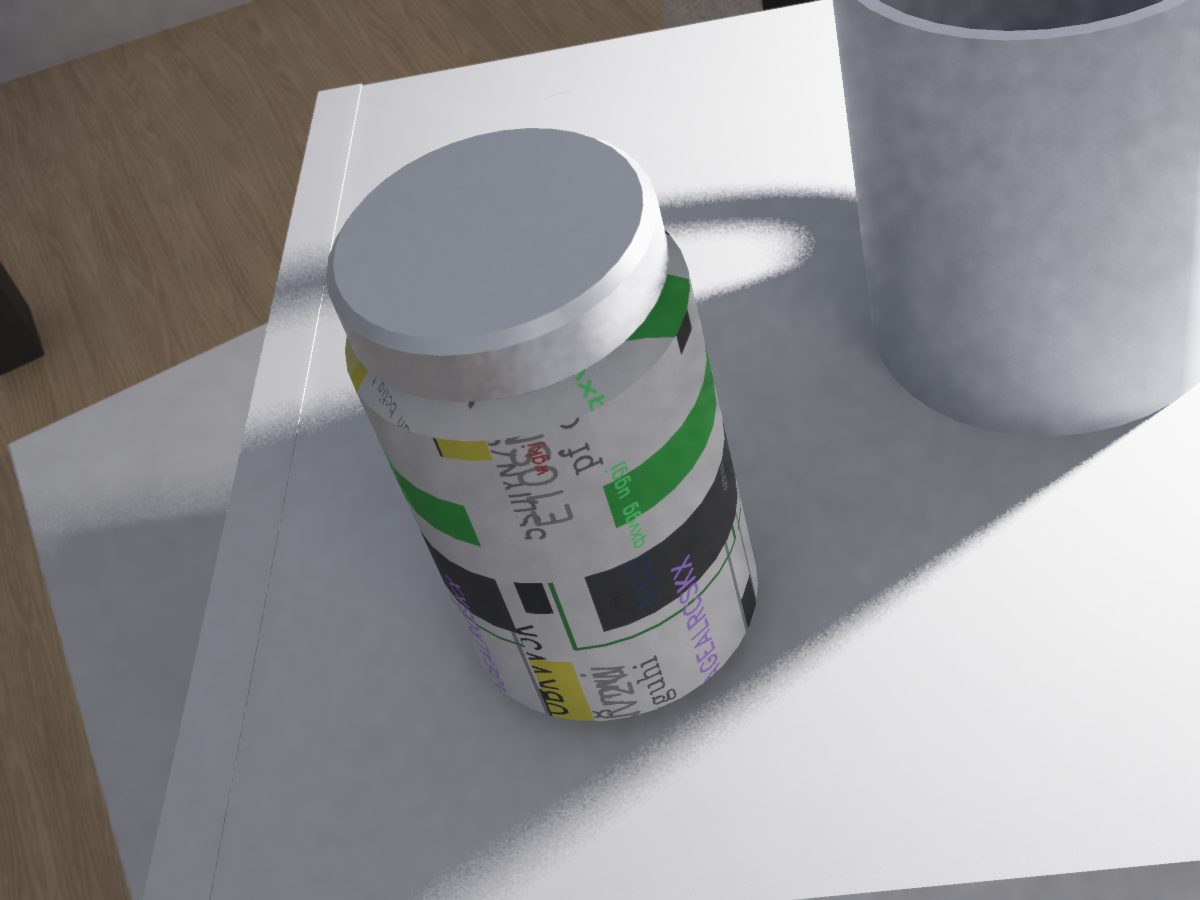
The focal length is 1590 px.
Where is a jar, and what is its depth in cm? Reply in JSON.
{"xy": [551, 416], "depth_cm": 27.0}
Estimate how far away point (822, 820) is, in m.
0.313
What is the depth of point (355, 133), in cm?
51.4
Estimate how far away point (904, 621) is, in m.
0.341
